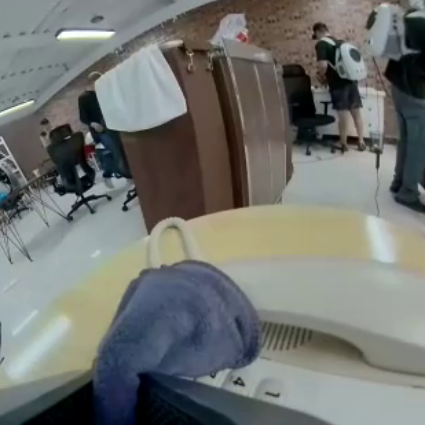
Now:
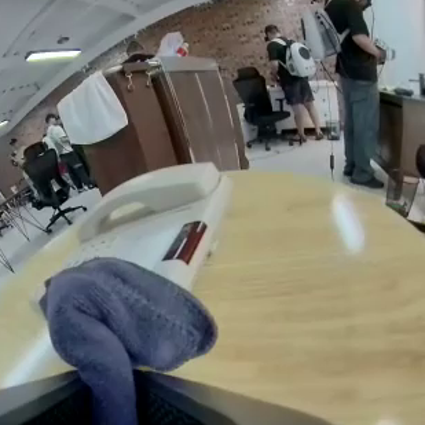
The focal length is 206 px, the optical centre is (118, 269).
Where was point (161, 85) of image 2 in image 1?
[221, 72]
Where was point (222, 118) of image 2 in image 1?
[275, 117]
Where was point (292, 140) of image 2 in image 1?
[333, 148]
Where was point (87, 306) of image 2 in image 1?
moved
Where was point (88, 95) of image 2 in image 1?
[138, 74]
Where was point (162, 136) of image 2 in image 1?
[218, 129]
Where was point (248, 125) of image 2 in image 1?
[290, 126]
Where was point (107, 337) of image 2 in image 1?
moved
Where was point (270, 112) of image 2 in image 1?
[313, 114]
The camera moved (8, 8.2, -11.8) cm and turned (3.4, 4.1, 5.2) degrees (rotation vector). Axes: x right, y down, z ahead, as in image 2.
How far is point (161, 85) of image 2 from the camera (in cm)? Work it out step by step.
Match in image 1: (221, 72)
Lens distortion: too large to triangulate
Estimated depth ≈ 70.7 cm
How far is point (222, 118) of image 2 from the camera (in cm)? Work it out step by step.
Match in image 1: (275, 117)
Lens distortion: too large to triangulate
Estimated depth ≈ 106.5 cm
